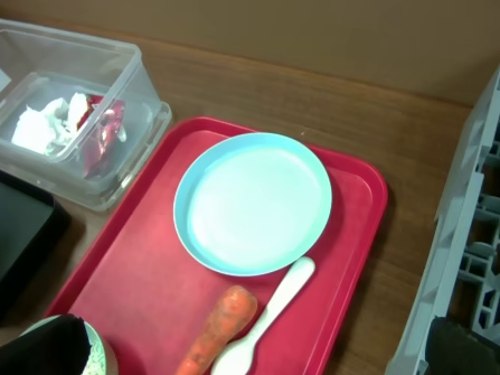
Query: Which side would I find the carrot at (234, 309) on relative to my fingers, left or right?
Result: Left
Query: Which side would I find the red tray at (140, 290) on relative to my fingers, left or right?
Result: Left
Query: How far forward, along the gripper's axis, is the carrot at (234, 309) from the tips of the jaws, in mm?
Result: 198mm
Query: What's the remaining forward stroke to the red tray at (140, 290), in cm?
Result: 26.0cm
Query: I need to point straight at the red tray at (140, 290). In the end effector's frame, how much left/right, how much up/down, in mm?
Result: Left 132mm and down 193mm
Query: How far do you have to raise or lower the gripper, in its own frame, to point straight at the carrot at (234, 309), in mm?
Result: Down 165mm
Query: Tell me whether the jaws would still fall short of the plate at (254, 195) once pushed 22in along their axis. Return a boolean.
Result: False
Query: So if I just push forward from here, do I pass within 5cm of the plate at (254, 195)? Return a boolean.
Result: False
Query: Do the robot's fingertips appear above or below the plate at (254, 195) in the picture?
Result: Below
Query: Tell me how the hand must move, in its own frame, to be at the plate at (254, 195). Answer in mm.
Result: Left 3mm, down 104mm and forward 328mm
